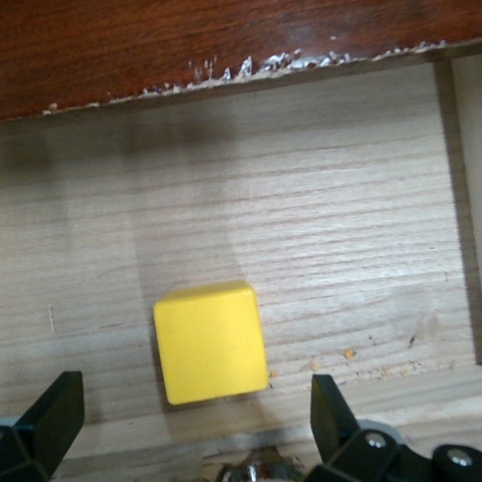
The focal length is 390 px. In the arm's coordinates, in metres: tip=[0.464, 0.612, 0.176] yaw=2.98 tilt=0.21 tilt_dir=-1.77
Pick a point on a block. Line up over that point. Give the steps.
Block: at (207, 325)
Where the gripper would land: (203, 372)
Error right in the picture ~ 0.002 m
Error up in the picture ~ 0.023 m
Picture right, in the arm's axes = (cos(yaw), sin(yaw)) = (cos(2.98), sin(2.98)) = (-0.987, 0.161)
Picture up, in the arm's axes = (-sin(yaw), cos(yaw)) = (-0.161, -0.987)
Move = error right * picture right + error up * picture up = 0.002 * (-0.987, 0.161) + 0.023 * (-0.161, -0.987) = (-0.006, -0.022) m
New position = tip + move = (0.464, 0.612) + (-0.006, -0.022) = (0.458, 0.590) m
Length of the move = sqrt((-0.006)**2 + (-0.022)**2) = 0.023 m
Lined up before the move (within 0.02 m)? 0.023 >= 0.02, so no
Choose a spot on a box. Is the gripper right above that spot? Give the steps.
Box: at (375, 200)
Where the gripper would land: (203, 372)
Error right in the picture ~ 0.103 m
Error up in the picture ~ 0.091 m
Picture right, in the arm's axes = (cos(yaw), sin(yaw)) = (cos(2.98), sin(2.98)) = (-0.987, 0.161)
Picture up, in the arm's axes = (-sin(yaw), cos(yaw)) = (-0.161, -0.987)
Move = error right * picture right + error up * picture up = 0.103 * (-0.987, 0.161) + 0.091 * (-0.161, -0.987) = (-0.116, -0.073) m
New position = tip + move = (0.464, 0.612) + (-0.116, -0.073) = (0.348, 0.539) m
Length of the move = sqrt((-0.116)**2 + (-0.073)**2) = 0.137 m
Lined up (within 0.02 m)? 0.137 >= 0.02, so no
